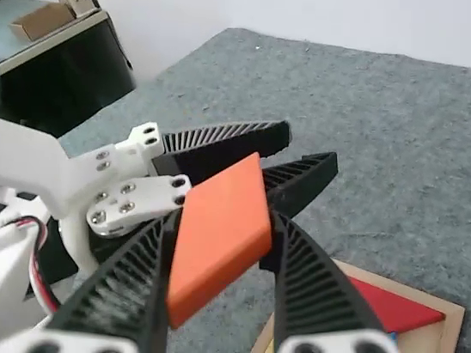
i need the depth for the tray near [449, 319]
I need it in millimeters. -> 292 mm
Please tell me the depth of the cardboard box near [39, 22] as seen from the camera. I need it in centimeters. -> 131.9 cm
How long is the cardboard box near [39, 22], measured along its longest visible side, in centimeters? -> 20.2 cm
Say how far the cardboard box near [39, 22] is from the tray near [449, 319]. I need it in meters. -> 1.436 m
